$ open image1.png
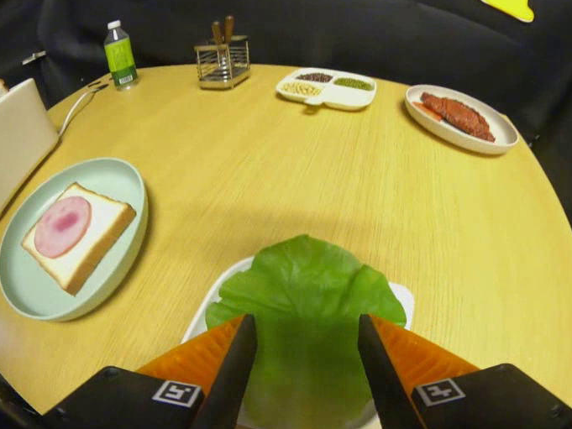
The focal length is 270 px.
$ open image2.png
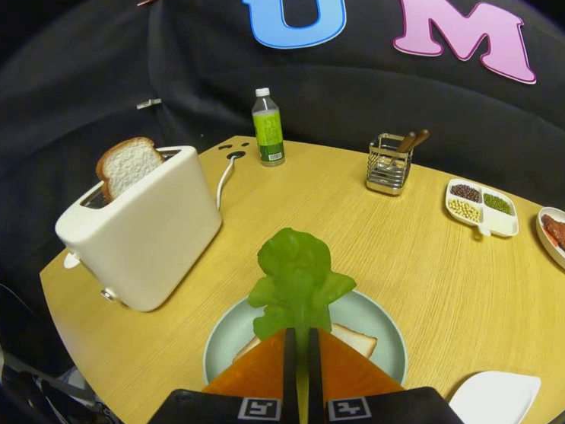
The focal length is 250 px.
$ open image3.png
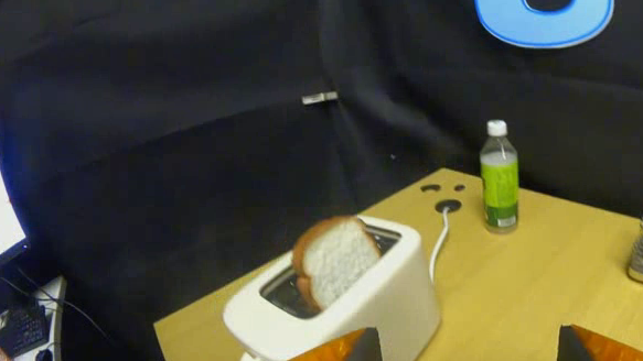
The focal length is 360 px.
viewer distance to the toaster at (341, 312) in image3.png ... 0.266 m.
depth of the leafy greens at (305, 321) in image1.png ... 0.152 m.
